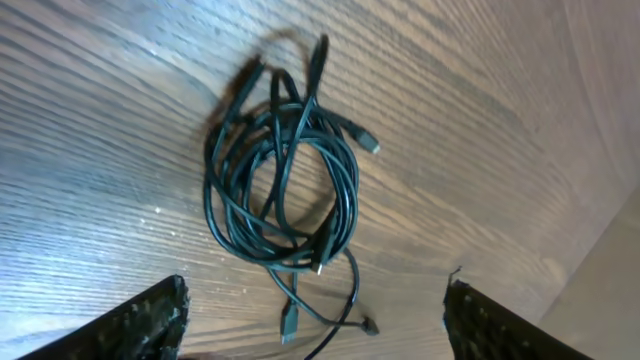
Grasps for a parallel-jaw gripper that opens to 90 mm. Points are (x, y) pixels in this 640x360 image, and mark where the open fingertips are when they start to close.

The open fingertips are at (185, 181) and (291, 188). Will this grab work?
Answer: Yes

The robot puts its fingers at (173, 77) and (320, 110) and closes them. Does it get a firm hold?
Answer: No

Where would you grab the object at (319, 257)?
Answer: [[186, 182], [292, 179]]

